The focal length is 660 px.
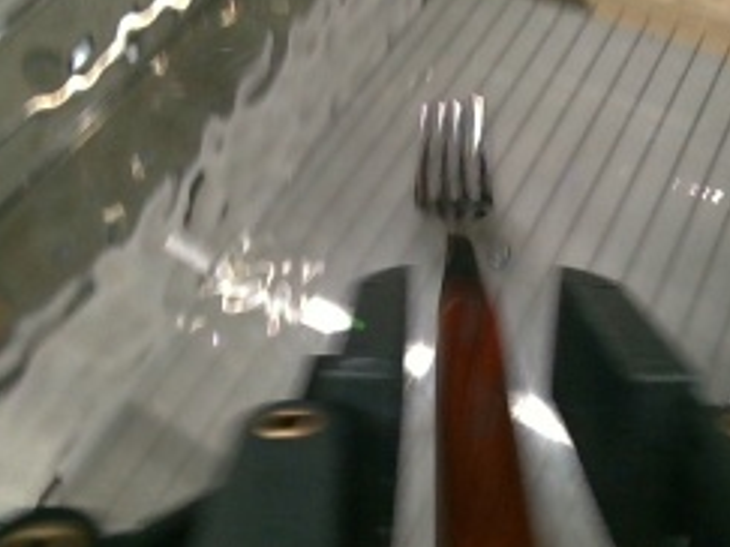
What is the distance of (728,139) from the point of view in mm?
204

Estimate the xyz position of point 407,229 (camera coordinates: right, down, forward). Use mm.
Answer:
(14, -14, 204)

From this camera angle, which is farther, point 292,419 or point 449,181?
point 449,181

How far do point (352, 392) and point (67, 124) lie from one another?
14.3 cm

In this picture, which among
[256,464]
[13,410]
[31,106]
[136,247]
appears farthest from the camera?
[136,247]

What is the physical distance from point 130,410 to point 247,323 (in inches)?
1.58

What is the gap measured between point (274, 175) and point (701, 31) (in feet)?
0.53

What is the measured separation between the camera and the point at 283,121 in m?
0.23

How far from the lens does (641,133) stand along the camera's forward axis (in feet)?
0.69

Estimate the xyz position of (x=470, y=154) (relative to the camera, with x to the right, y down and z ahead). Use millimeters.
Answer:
(35, -39, 214)

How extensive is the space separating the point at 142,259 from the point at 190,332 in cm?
3.2

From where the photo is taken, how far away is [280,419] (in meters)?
0.07

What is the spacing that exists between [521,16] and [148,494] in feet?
0.67

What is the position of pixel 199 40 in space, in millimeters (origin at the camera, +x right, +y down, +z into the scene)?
(-52, -74, 211)

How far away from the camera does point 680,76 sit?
218 millimetres

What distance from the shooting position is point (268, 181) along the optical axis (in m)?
0.22

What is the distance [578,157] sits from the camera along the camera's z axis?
8.22 inches

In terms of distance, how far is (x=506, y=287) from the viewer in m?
0.19

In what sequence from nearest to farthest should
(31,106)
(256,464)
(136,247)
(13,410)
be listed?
(256,464), (31,106), (13,410), (136,247)

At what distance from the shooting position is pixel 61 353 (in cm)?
20.2

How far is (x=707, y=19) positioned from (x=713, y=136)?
5.2cm

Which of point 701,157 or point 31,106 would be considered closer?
point 31,106
